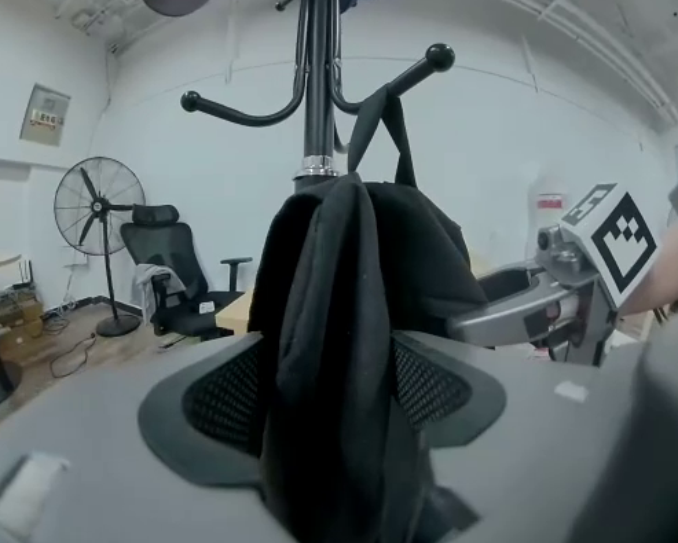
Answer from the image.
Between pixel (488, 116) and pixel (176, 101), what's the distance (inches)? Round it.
About 97in apart.

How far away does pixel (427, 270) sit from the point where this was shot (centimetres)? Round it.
Roughly 16cm from the viewpoint.

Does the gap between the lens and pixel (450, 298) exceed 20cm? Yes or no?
No.

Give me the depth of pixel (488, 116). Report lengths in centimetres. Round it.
Close to 106cm.

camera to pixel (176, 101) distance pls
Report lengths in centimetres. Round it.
Maybe 104cm.

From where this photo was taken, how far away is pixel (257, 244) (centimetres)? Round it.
129cm or so.

